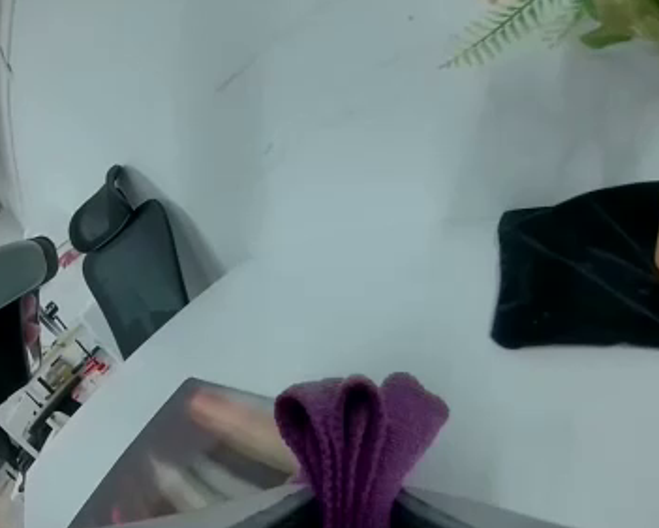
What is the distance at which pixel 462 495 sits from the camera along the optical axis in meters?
0.09

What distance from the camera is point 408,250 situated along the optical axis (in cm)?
34.1

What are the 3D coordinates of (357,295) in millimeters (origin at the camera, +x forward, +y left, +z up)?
(290, -29, -32)

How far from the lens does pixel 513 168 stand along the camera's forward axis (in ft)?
0.97

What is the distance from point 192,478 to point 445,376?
185 millimetres

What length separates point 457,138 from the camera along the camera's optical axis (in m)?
0.32

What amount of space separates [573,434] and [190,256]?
0.89 m

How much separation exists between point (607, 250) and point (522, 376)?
0.15 meters

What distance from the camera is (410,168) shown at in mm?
369

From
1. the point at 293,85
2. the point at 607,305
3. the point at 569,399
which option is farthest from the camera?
the point at 293,85

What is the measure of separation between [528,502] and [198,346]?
0.38 meters

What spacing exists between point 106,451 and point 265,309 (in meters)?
0.25

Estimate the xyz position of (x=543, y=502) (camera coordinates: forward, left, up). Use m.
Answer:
(0.069, -0.089, -0.093)

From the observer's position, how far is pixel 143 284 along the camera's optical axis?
0.79 meters

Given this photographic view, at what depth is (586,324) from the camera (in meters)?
0.13

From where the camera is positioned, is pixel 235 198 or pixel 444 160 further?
pixel 235 198

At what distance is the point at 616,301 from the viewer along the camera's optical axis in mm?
134

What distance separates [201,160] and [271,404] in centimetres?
54.7

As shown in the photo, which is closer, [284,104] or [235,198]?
[284,104]

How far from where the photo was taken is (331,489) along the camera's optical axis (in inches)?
2.92

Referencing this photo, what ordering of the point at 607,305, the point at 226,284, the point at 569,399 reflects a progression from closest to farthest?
the point at 569,399 < the point at 607,305 < the point at 226,284

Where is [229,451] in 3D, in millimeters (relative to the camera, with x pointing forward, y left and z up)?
(159, 71, -121)

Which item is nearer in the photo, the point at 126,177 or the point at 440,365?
the point at 440,365
